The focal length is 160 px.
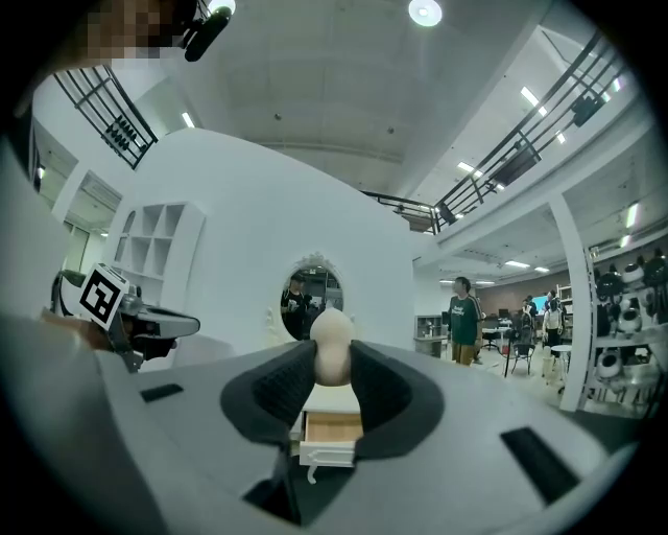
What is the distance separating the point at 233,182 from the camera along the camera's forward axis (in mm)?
1281

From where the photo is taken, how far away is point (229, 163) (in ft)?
4.369

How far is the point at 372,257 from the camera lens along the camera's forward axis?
1227 mm

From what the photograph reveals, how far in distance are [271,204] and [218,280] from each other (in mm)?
764

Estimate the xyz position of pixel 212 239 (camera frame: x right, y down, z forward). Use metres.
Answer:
(-1.032, -0.223, 1.143)

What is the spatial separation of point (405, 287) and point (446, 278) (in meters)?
4.135

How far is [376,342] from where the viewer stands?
1.083 m

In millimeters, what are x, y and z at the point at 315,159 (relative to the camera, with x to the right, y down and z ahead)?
(-564, -3434, 4495)

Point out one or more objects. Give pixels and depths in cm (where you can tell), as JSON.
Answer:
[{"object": "sponge", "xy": [332, 342], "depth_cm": 11.3}, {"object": "open drawer", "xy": [332, 426]}]

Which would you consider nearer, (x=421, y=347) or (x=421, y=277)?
(x=421, y=347)

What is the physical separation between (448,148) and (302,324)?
4.596 meters

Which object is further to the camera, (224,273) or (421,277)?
(421,277)

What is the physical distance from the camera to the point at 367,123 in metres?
3.195

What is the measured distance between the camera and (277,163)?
1.371m

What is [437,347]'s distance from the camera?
3564 millimetres

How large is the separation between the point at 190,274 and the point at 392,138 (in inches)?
202.86

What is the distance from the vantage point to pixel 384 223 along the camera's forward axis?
4.355 ft

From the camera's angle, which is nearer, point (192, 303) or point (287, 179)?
point (192, 303)
